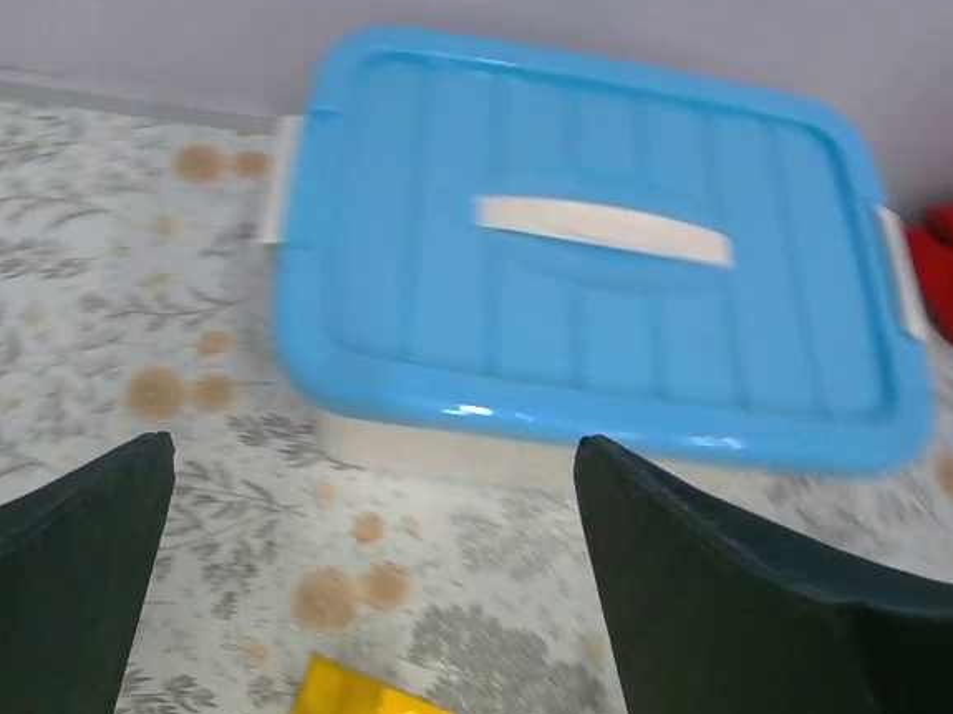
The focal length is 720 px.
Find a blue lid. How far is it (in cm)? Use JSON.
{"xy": [463, 327], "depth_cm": 33.8}
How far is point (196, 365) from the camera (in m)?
0.51
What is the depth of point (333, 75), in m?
0.39
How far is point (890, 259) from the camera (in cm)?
38.3
